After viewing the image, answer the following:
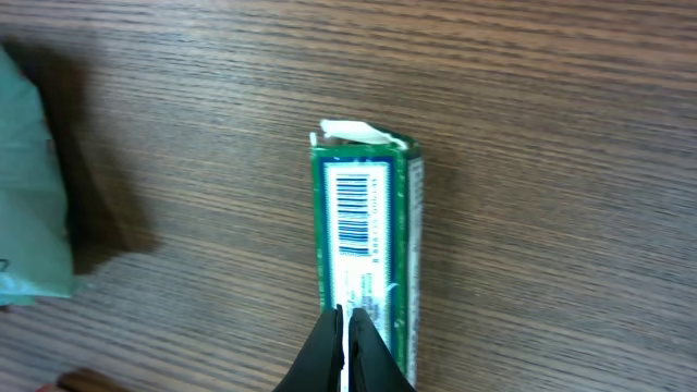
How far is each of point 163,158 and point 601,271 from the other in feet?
0.549

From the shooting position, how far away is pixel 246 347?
0.151 metres

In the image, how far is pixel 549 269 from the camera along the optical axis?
12.0 cm

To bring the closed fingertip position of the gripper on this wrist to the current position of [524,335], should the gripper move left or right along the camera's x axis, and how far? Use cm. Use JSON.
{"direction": "right", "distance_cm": 6.5}

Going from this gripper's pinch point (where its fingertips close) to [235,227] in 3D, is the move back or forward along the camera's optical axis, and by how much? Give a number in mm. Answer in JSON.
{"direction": "forward", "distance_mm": 47}

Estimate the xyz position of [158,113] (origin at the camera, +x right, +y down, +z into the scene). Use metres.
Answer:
(-0.075, -0.033, 0.141)

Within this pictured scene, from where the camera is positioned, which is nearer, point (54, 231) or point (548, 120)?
point (548, 120)

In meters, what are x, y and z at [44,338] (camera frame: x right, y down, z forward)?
(-0.150, 0.071, 0.174)

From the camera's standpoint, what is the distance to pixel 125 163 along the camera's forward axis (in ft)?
0.486

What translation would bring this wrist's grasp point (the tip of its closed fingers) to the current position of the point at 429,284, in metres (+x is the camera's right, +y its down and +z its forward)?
(0.031, -0.002, 0.035)

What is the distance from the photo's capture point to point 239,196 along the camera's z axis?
5.50 inches

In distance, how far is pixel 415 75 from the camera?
119 mm

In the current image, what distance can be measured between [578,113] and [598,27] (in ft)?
0.084

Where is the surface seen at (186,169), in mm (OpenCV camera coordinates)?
(-64, -11, 143)

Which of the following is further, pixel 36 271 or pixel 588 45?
pixel 36 271

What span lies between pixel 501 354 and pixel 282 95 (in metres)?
0.124

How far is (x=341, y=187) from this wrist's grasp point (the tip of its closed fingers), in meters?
0.037

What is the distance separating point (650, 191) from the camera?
0.110 meters

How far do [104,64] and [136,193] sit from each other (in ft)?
0.176

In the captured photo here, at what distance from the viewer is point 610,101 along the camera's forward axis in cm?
10.9

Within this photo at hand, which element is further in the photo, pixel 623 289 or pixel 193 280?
pixel 193 280

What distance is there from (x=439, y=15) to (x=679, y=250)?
108mm

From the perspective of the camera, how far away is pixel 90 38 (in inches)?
5.59

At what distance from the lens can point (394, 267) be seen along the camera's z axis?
9.7cm

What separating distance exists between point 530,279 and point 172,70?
0.506 feet
